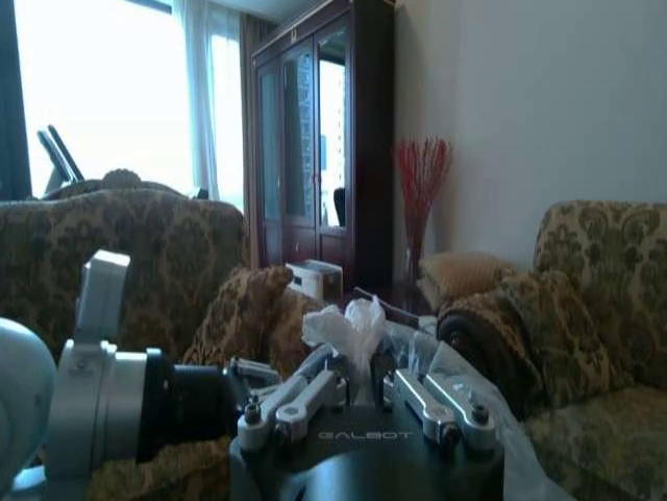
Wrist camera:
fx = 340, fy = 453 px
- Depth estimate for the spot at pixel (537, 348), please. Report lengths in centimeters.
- approx. 117.8cm
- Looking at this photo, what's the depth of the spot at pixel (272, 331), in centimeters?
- approx. 122.2cm
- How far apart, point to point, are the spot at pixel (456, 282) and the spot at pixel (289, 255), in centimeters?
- approx. 181.1cm
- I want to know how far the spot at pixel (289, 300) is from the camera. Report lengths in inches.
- approx. 50.0in
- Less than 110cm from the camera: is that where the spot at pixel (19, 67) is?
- no
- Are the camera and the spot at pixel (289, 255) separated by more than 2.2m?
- yes
